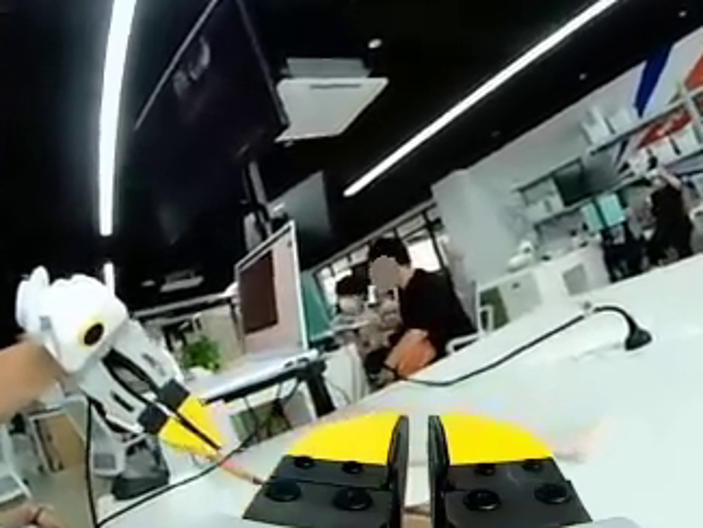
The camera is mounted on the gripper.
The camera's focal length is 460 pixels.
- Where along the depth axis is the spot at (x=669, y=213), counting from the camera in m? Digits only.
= 3.486
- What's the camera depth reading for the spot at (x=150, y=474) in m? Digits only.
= 0.606
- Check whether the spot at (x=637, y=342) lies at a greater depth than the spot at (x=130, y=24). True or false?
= False
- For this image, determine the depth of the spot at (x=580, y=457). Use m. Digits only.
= 0.292
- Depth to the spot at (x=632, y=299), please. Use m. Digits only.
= 0.756
